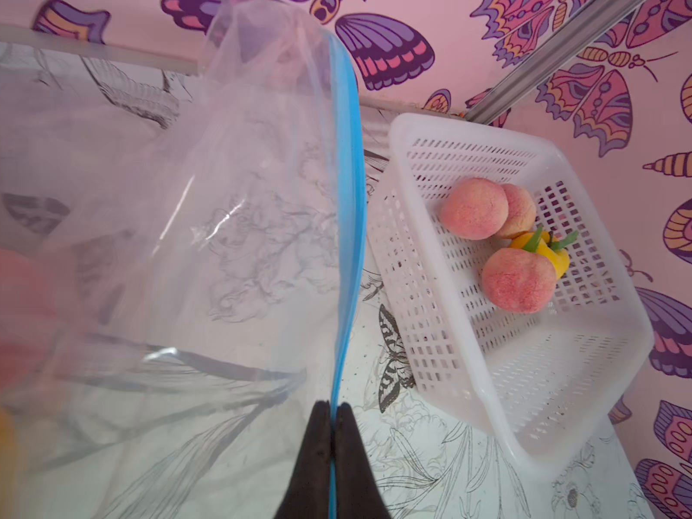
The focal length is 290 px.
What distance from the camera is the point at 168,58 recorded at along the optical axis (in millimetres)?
271

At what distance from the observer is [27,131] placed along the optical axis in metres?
0.185

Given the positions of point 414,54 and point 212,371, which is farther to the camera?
point 414,54

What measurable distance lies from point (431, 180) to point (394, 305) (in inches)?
5.80

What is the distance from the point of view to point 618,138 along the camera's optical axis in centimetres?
44.3

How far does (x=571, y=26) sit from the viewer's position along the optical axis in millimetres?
444

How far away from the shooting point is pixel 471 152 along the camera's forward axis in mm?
327

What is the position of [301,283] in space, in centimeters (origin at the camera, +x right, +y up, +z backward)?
(-4.0, -2.0, -25.8)

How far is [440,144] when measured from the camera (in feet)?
0.948

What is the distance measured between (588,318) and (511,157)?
226 mm

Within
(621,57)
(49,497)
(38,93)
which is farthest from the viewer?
(621,57)

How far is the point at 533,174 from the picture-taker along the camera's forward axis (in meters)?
0.432

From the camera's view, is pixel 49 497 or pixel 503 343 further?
pixel 503 343

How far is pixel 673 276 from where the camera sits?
423 millimetres

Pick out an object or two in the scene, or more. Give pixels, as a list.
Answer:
- blue zipper strip [352, 225]

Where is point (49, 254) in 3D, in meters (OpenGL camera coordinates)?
(-0.185, 0.003, -0.173)

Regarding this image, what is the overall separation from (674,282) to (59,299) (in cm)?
67.6

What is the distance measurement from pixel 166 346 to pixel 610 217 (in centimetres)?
60.4
